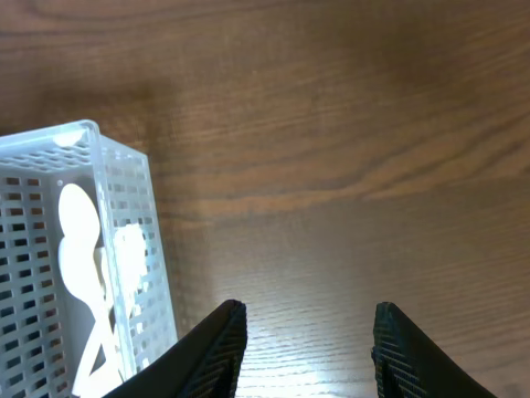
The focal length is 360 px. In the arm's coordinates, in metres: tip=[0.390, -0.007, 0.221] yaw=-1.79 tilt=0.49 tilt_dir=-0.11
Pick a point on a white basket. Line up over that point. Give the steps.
White basket: pixel (25, 321)
Going straight down, the gripper lands at: (324, 250)
Error right in the picture ≈ -0.254 m
Error up in the picture ≈ -0.060 m
Picture right, in the arm's axes = (cos(yaw), sin(yaw)) = (cos(-1.79), sin(-1.79)) = (-0.217, -0.976)
Picture up, in the arm's axes = (-sin(yaw), cos(yaw)) = (0.976, -0.217)
Move = error right * picture right + error up * picture up = -0.254 * (-0.217, -0.976) + (-0.060) * (0.976, -0.217) = (-0.003, 0.261) m
New position = tip + move = (0.390, -0.007) + (-0.003, 0.261) = (0.387, 0.254) m
Length of the move = sqrt((-0.003)^2 + 0.261^2) = 0.261 m
Lined up before the move (within 0.02 m)? 0.261 >= 0.02, so no
